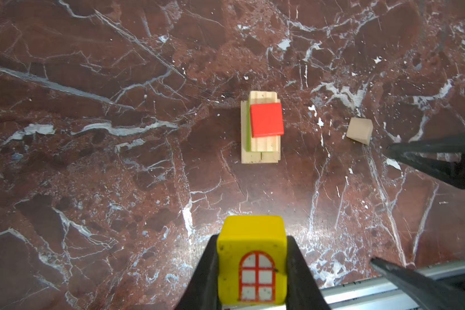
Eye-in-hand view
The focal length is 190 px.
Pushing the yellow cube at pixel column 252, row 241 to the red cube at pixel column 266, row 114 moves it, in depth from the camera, farther
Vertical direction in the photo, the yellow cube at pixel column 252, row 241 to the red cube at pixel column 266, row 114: up.
